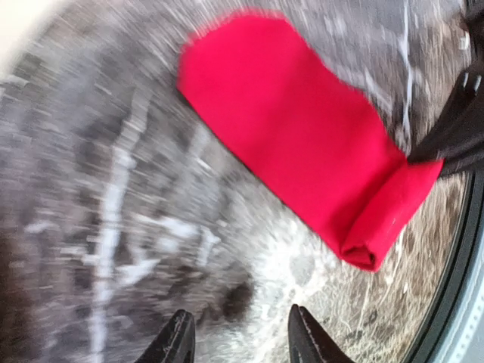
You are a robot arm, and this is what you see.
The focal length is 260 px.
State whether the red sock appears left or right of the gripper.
Right.

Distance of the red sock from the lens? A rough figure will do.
5 inches.

